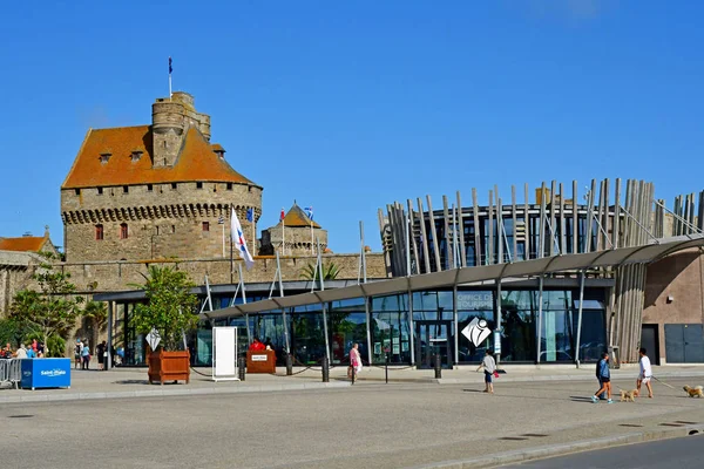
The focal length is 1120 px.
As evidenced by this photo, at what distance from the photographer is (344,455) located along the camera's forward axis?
1512 centimetres

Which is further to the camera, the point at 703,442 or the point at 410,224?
the point at 410,224

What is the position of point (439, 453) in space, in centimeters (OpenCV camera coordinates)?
(118, 297, 1524)

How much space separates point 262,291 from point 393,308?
7589 mm

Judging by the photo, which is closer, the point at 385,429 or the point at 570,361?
the point at 385,429

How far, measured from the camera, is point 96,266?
79.9 meters

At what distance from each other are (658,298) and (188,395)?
24662mm

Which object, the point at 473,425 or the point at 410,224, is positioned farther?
the point at 410,224

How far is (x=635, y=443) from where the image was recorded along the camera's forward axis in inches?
674

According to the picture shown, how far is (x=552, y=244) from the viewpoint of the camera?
41.6 meters

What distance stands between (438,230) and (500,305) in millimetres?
5144

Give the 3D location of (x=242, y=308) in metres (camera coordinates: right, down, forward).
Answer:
(-4.38, 2.98, 44.94)

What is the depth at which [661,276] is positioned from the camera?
4691 cm

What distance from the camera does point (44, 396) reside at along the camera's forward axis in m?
27.4

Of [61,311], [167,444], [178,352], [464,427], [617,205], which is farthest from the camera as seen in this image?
[61,311]

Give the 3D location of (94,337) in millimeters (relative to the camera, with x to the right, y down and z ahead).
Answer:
(-17445, 6954, 76188)

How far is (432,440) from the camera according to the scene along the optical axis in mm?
17219

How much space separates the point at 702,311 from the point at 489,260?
10.2m

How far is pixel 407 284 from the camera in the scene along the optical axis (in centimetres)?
4097

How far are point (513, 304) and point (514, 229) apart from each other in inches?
119

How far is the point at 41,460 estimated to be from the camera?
47.2ft

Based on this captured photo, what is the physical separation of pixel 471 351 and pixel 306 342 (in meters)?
6.70

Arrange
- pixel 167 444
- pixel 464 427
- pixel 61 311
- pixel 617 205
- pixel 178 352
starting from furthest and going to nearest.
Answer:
1. pixel 61 311
2. pixel 617 205
3. pixel 178 352
4. pixel 464 427
5. pixel 167 444
